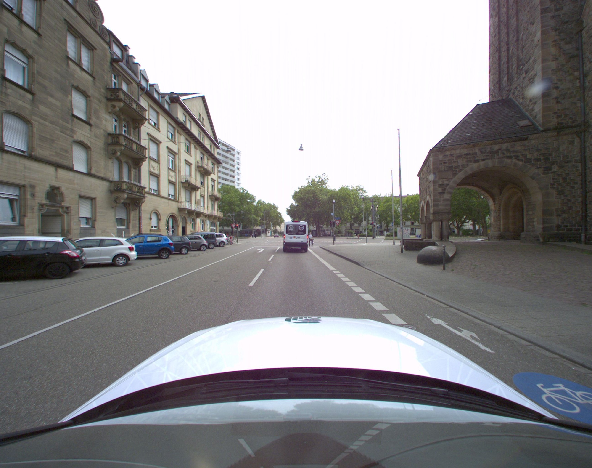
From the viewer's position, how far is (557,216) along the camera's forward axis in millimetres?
12398

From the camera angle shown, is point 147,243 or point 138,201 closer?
point 147,243

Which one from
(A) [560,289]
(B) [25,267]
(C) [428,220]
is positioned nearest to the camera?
(A) [560,289]

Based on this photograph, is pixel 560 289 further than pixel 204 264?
No

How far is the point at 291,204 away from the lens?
7698 cm

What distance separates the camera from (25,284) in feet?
23.1

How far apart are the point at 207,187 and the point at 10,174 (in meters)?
27.5

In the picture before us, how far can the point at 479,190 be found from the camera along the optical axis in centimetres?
1914

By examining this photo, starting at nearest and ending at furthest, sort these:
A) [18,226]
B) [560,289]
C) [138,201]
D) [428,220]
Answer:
[560,289] < [18,226] < [428,220] < [138,201]

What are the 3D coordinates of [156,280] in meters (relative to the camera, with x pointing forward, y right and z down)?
(7.51, -4.89, 1.61)

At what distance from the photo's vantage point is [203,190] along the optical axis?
36.7 m

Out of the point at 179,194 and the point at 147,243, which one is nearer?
the point at 147,243

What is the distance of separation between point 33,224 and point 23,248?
6.94m

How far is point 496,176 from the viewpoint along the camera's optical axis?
15.8 m

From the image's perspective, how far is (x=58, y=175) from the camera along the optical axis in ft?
44.9

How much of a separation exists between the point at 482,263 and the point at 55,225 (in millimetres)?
23545

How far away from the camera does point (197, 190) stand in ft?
113

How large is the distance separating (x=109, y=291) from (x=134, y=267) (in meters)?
5.65

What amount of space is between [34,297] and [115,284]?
5.47ft

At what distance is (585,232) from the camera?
11877mm

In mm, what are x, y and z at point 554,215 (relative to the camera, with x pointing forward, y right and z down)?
(12465, 14294, -976)

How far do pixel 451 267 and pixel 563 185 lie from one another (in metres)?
10.4

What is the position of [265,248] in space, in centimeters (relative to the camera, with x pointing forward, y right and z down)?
(2413, -376, 165)
